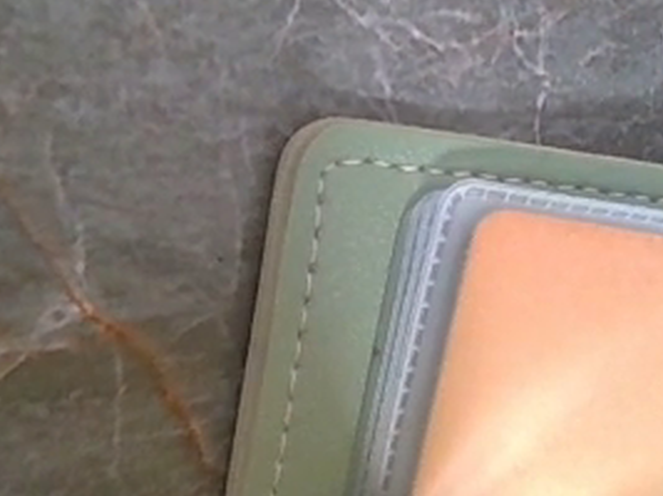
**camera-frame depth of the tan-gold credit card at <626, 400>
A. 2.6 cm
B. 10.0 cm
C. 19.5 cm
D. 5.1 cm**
B

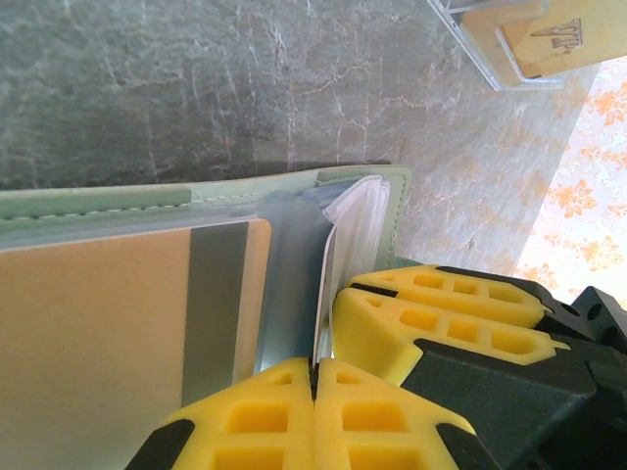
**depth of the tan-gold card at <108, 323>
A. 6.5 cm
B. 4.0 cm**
A

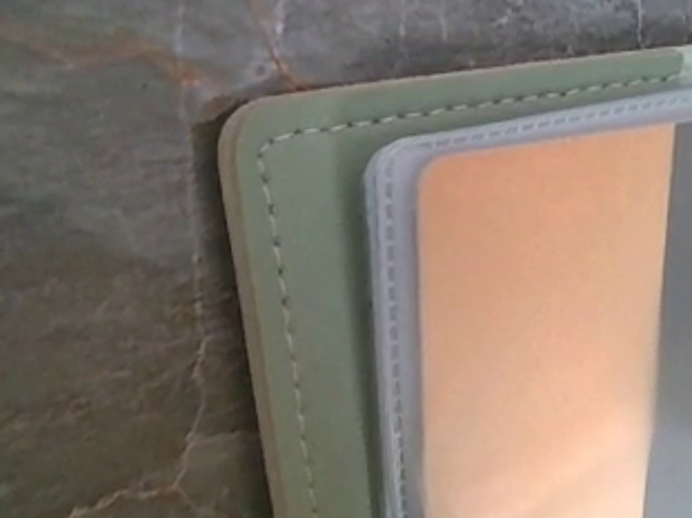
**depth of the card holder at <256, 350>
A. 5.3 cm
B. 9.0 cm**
B

